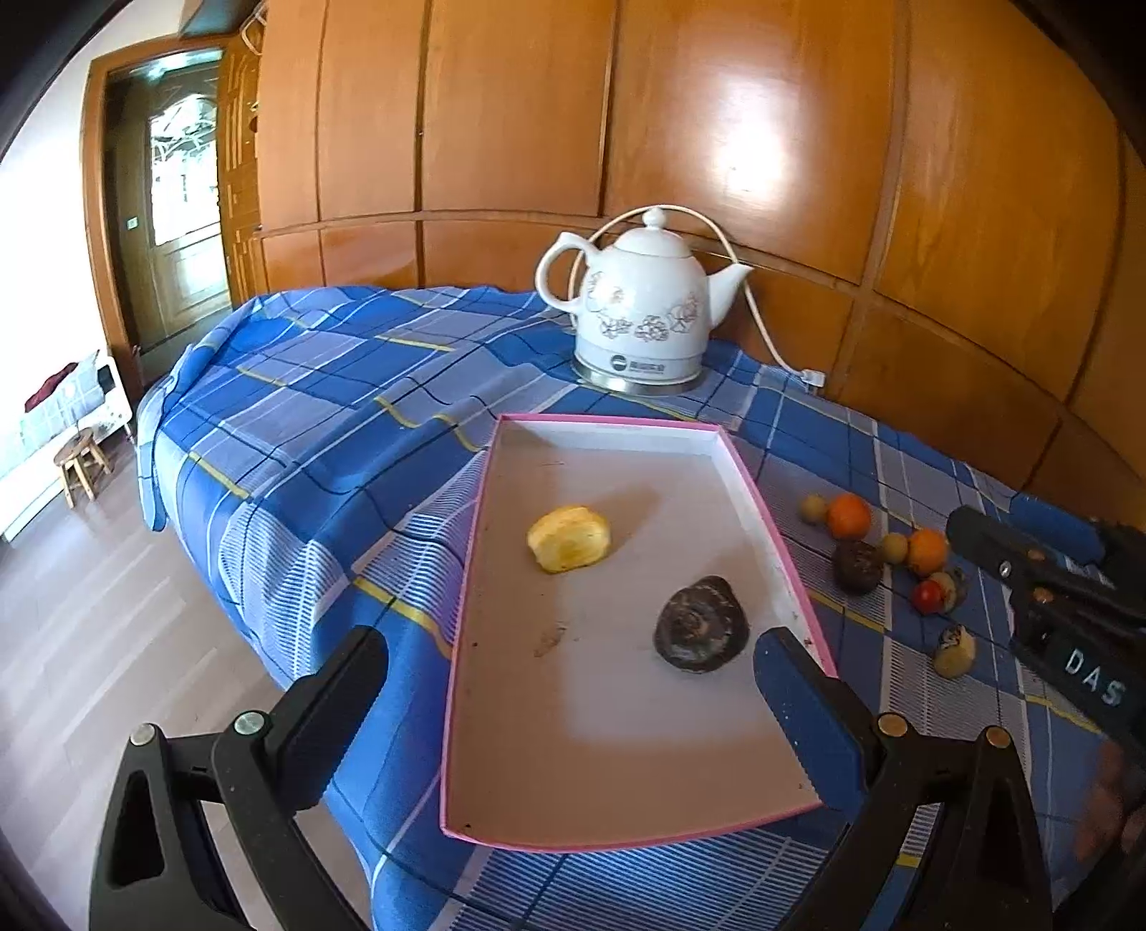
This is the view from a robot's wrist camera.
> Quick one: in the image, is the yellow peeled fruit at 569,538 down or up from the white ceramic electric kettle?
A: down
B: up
A
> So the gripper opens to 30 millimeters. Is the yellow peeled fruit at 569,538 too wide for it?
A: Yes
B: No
A
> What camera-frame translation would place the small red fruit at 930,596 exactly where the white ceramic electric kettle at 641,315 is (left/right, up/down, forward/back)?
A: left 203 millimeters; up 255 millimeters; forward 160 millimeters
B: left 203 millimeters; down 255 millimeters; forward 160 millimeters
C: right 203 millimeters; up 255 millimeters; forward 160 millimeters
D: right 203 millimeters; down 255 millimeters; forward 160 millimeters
A
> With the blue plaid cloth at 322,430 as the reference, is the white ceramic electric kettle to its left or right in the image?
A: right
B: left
A
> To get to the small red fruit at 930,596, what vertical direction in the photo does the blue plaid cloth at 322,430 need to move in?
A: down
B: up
A
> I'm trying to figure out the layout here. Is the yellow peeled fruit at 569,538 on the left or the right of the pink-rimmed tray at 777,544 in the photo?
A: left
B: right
A
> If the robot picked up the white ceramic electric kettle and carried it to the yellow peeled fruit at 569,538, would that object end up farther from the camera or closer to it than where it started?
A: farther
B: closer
B
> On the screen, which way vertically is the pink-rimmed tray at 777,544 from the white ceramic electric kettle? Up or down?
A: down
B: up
A
